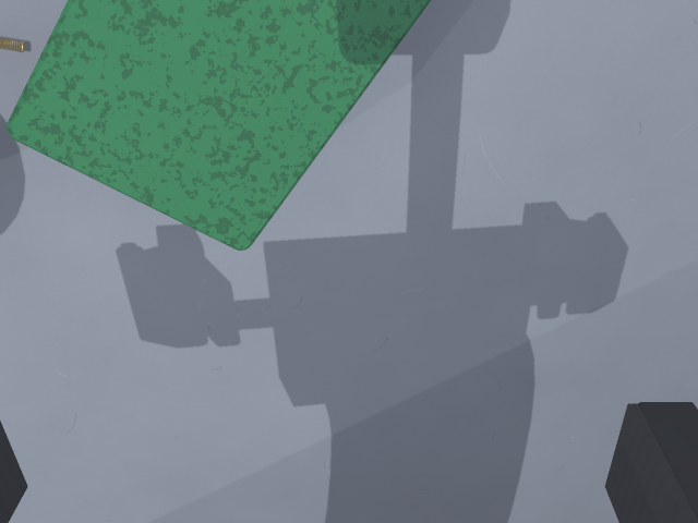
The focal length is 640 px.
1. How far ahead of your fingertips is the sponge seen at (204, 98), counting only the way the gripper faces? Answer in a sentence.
The sponge seen at (204, 98) lies ahead of the gripper tips, along the gripper axis, by 7.1cm.
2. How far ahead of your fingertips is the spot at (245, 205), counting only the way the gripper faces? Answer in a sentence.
The spot at (245, 205) lies ahead of the gripper tips, along the gripper axis, by 7.4cm.
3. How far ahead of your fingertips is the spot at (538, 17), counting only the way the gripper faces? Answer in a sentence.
The spot at (538, 17) lies ahead of the gripper tips, along the gripper axis, by 12.5cm.
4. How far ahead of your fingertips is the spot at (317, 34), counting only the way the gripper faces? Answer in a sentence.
The spot at (317, 34) lies ahead of the gripper tips, along the gripper axis, by 7.6cm.
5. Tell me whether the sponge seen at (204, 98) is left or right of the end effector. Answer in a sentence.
For alignment with the sponge seen at (204, 98), the direction of travel is left.
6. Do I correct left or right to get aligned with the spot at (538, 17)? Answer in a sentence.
Relative to the end effector, the spot at (538, 17) falls on the right.
